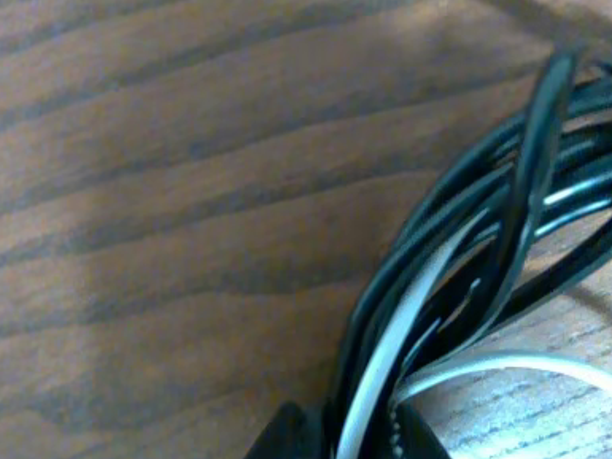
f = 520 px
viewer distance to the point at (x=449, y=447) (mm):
97
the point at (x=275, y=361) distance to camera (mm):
98
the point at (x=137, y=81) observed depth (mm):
99
